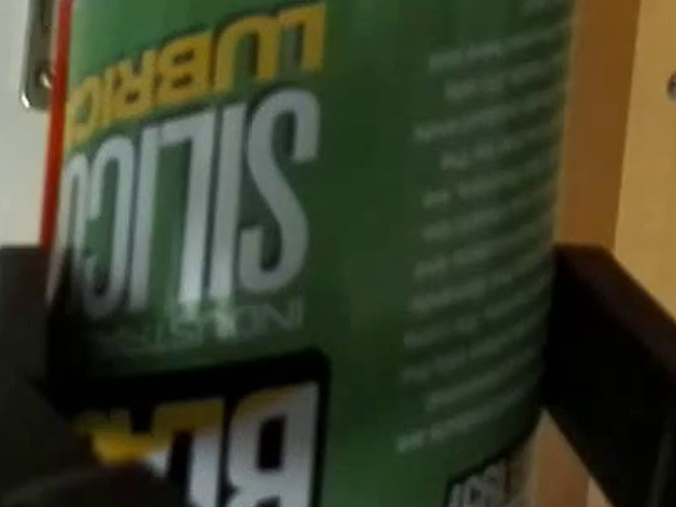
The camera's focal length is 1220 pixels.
the can located at (322, 70) further than 10 inches from cam
Answer:
nope
So how far away from us is pixel (549, 235) in this picture?
Answer:
roughly 6.2 inches
Let me know the depth of pixel (262, 139).
Answer:
roughly 5.2 inches
Less than 9.8 inches between the lens and pixel (401, 322)?
Answer:
yep
Tell me how far into the scene pixel (254, 286) sits, measured from the camera.
Answer:
roughly 5.3 inches
Pixel (401, 97) is how far from the camera?
Answer:
roughly 5.3 inches
Tell me the distance from the viewpoint to pixel (129, 205).
Answer:
roughly 5.4 inches
Find the depth of pixel (216, 424).
Answer:
roughly 5.3 inches
